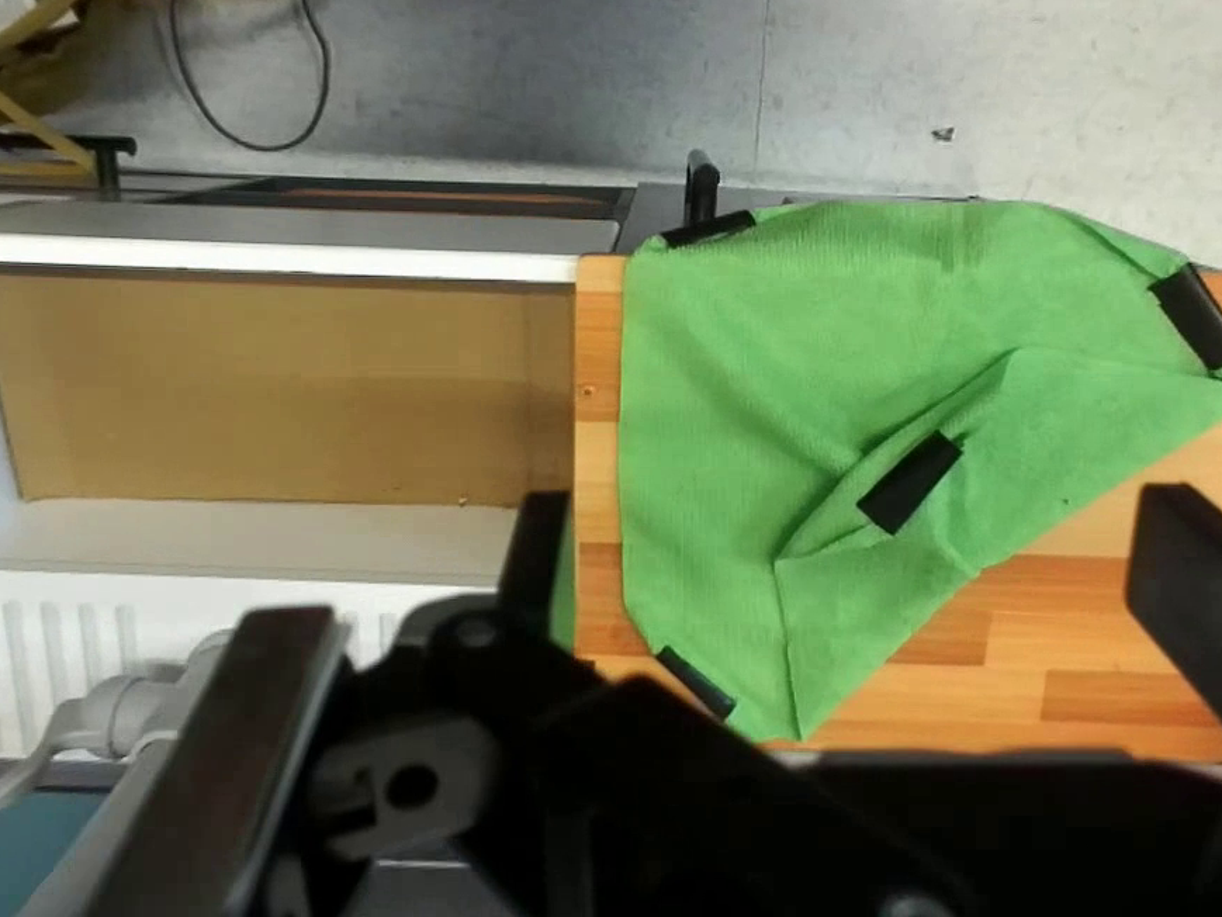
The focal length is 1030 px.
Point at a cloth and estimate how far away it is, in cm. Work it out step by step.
Location: (826, 384)
Opposite edges: (624, 566), (1087, 219)
Size in the image = sqrt((1087 - 624)^2 + (566 - 219)^2) = 579 px
Actual size ≈ 27.1 cm
Distance from the camera = focal length * actual size / size in the image = 1030 * 27.1 / 579 = 48.2 cm
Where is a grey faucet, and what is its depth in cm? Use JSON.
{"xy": [127, 712], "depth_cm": 52.6}
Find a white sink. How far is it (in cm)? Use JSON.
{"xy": [248, 258], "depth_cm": 50.7}
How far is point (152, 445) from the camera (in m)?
0.60
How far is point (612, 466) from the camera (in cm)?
50.2
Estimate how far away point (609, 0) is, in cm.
100.1
